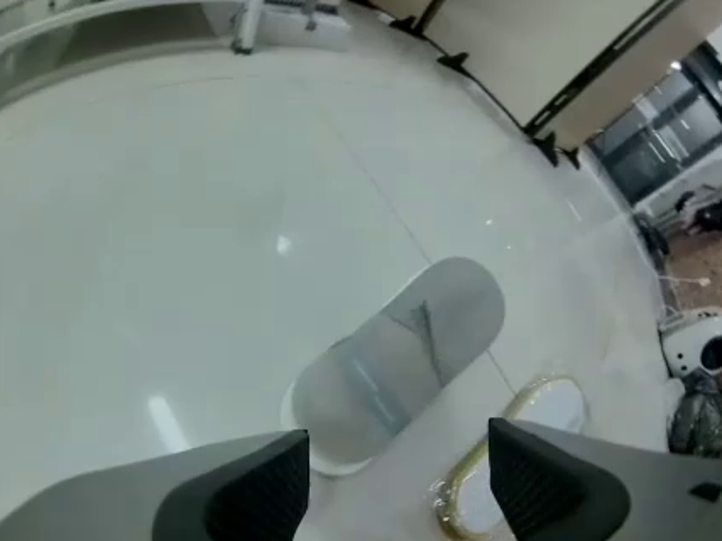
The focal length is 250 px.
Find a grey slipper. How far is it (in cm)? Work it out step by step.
Pixel: (399, 349)
Endpoints: (360, 324), (431, 402)
Apparent size = √((431 − 360)² + (402 − 324)²) = 105 px
Physical size ≈ 10.3 cm
Distance = focal length × physical size / apparent size = 250 × 10.3 / 105 = 24.5 cm
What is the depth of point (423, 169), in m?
0.403
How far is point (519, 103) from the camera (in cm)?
82.8
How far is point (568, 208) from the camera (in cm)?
79.4
